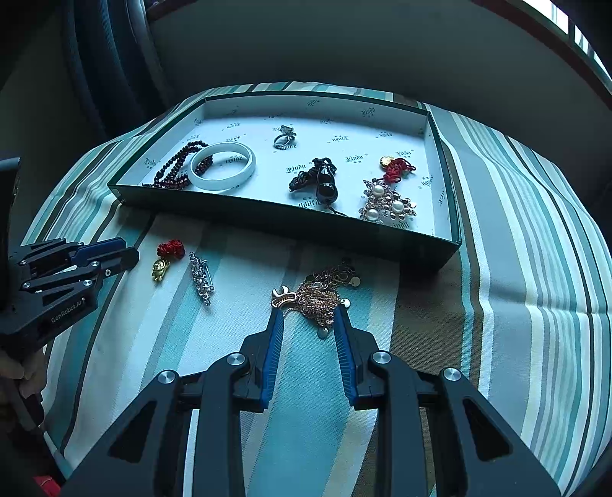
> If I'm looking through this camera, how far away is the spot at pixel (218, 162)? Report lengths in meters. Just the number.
0.228
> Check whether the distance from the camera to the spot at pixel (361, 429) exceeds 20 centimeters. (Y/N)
N.
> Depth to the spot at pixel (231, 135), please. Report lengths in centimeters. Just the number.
26.0
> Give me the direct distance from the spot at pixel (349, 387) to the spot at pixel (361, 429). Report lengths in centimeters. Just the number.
6.5
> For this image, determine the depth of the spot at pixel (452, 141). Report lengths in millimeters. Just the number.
277
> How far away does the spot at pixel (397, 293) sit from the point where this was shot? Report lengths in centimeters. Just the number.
14.4
